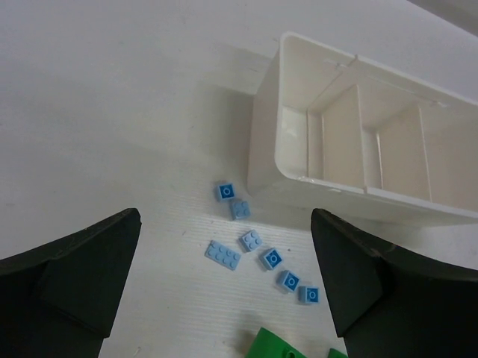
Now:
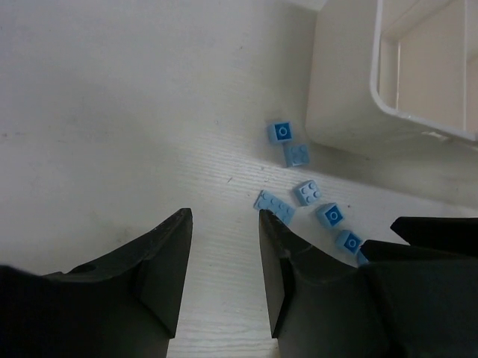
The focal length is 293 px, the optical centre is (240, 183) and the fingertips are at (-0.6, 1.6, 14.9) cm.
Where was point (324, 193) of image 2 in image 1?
[266, 240]
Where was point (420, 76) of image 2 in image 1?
[336, 142]
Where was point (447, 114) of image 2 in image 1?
[353, 172]
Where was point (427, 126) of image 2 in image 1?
[324, 186]
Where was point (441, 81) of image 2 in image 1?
[349, 147]
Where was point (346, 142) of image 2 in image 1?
[279, 197]
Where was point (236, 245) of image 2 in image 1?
[190, 289]
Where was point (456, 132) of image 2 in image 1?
[348, 188]
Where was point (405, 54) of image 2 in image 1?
[326, 124]
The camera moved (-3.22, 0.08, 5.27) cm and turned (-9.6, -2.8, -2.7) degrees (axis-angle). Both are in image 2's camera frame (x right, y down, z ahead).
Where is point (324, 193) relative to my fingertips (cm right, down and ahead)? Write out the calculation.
Same point in image 1: (266, 240)
Lens distortion: small
Without the rotation = (266, 240) rotated by (9.6, 2.8, 2.7) degrees = (278, 192)
Disparity in x = 278 - 324 = -46 px
Pixels from centre = 278 - 240 = 38 px
Depth = (focal length * move right - pixels from centre * move ahead) / disparity = (293 * (-3.22) - 38 * 5.27) / (-46) = (-943.46 - 200.26) / (-46) = -1143.72 / (-46) = 24.9 cm
Right of the camera = (x - centre x) * depth / focal length = (324 - 240) * 24.9 / 293 = 7.1 cm
Down from the camera = (y - centre y) * depth / focal length = (193 - 183) * 24.9 / 293 = 0.8 cm
From the fingertips = (right, down, depth) - fingertips = (7.1, 0.8, 24.9) - (-0.6, 1.6, 14.9) = (7.7, -0.8, 10.0) cm
Between the fingers? no
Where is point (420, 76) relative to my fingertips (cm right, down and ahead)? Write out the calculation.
Same point in image 1: (336, 142)
Lens distortion: small
Without the rotation = (336, 142) rotated by (9.6, 2.8, 2.7) degrees = (359, 94)
Disparity in x = 359 - 420 = -61 px
Pixels from centre = 359 - 240 = 119 px
Depth = (focal length * move right - pixels from centre * move ahead) / disparity = (293 * (-3.22) - 119 * 5.27) / (-61) = (-943.46 - 627.13) / (-61) = -1570.59 / (-61) = 25.7 cm
Right of the camera ~ 15.9 cm
Down from the camera ~ -9.5 cm
From the fingertips = (right, down, depth) - fingertips = (15.9, -9.5, 25.7) - (-0.6, 1.6, 14.9) = (16.5, -11.1, 10.8) cm
Between the fingers? no
